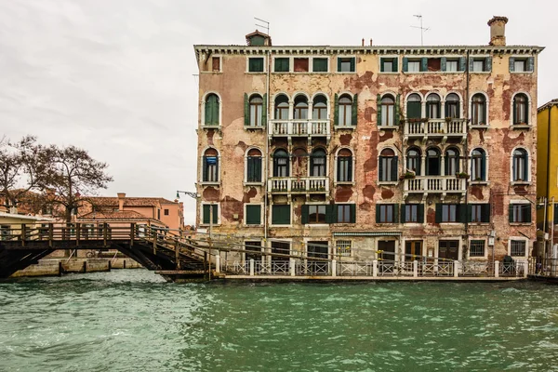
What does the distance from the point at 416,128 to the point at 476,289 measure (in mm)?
9905

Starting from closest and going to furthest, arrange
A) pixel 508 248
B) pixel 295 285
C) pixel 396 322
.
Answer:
pixel 396 322 < pixel 295 285 < pixel 508 248

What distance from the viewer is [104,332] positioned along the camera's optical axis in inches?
497

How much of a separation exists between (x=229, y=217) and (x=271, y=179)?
3.29 meters

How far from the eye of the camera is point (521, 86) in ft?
88.9

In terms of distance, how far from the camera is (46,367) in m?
9.73

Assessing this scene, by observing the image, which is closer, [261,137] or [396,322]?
[396,322]

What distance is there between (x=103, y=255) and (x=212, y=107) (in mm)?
21228

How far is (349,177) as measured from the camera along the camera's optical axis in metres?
27.4

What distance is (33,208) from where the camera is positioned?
37.4m

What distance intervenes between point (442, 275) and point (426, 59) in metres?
12.5

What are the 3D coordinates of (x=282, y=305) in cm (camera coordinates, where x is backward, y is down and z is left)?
(-1658, 425, -12)

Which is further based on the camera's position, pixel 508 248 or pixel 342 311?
pixel 508 248

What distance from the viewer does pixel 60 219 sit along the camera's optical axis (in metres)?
47.7

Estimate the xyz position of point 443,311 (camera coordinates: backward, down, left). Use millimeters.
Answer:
(-15773, 4228, -5548)

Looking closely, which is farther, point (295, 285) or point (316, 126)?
point (316, 126)

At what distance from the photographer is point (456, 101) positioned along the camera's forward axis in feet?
89.7

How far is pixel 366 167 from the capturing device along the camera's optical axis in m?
27.3

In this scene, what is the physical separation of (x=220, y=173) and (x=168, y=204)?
4254 centimetres

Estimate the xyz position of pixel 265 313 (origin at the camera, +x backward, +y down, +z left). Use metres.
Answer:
(-15.08, 4.13, 0.44)

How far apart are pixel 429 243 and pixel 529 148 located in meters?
8.00

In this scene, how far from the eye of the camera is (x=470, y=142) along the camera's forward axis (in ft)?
88.8

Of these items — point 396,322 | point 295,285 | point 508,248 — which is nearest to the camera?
point 396,322
